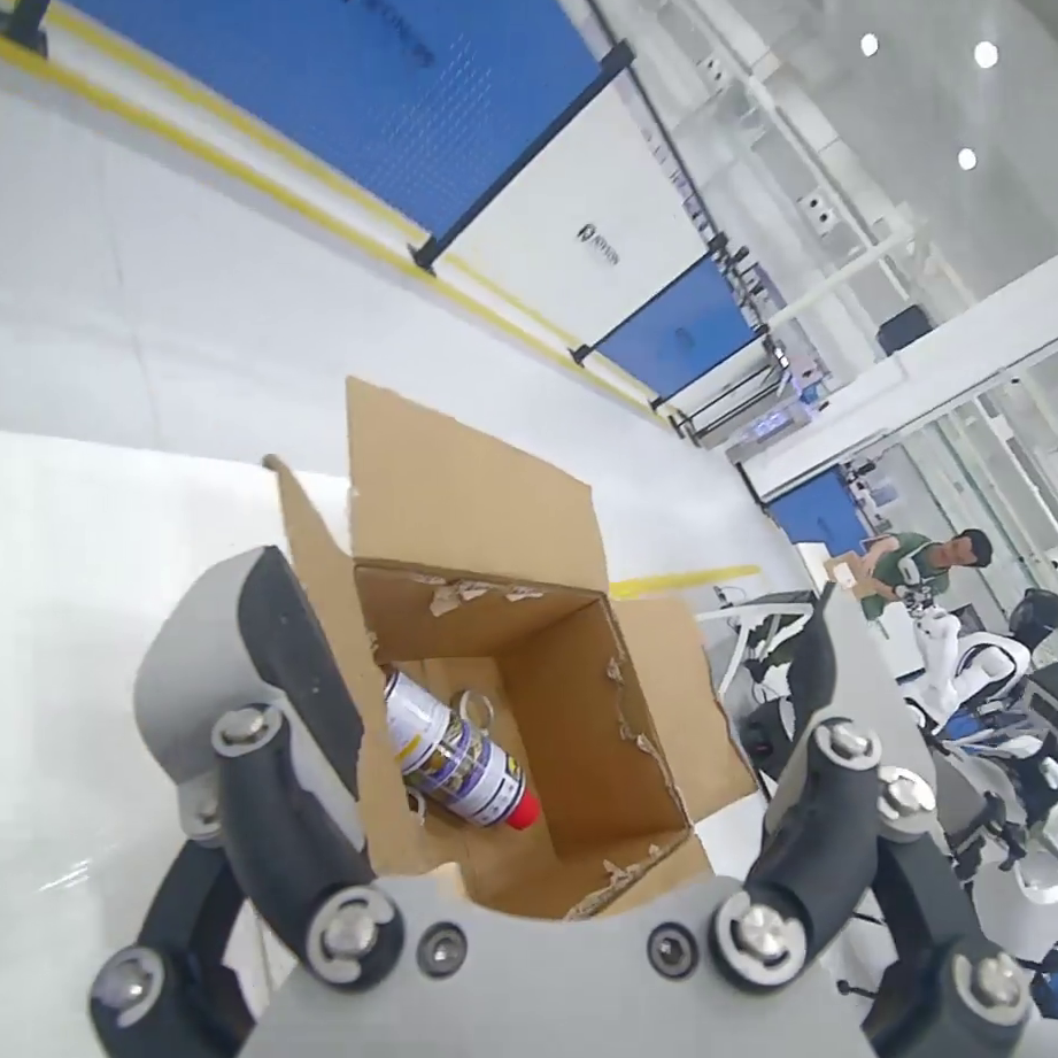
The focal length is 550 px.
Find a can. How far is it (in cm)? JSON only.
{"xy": [447, 755], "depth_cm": 43.1}
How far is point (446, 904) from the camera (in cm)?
6.1
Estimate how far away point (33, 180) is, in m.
1.105
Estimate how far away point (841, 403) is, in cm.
521.9
